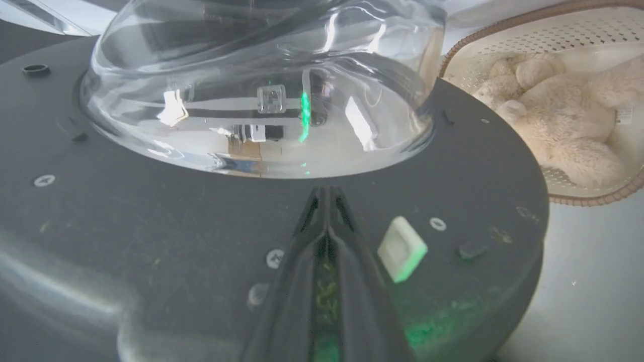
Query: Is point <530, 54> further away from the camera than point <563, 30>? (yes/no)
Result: yes
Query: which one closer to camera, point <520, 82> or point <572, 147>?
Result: I'd say point <572, 147>.
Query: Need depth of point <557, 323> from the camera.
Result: Roughly 42.6 cm.
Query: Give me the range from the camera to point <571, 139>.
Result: Its depth is about 31.9 cm.
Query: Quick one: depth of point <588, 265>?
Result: It's 38.4 cm away.
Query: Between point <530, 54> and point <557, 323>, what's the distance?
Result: Straight line: 47.8 cm.
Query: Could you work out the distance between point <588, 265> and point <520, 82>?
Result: Looks like 32.2 cm.
